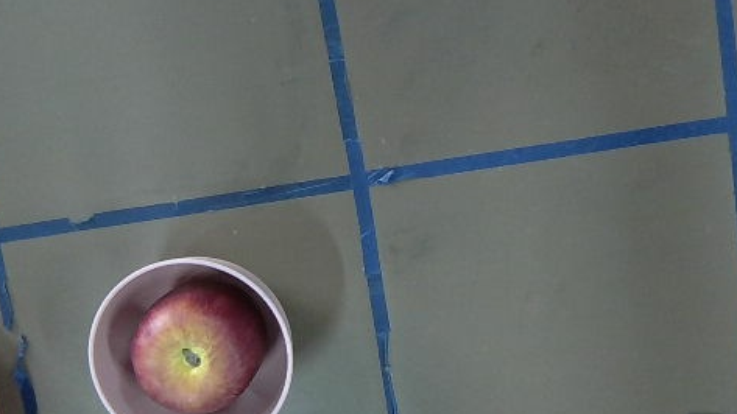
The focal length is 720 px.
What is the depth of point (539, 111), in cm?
44.2
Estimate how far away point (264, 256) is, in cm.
46.3
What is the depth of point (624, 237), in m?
0.452
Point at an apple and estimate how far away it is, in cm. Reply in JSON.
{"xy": [197, 346], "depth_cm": 40.5}
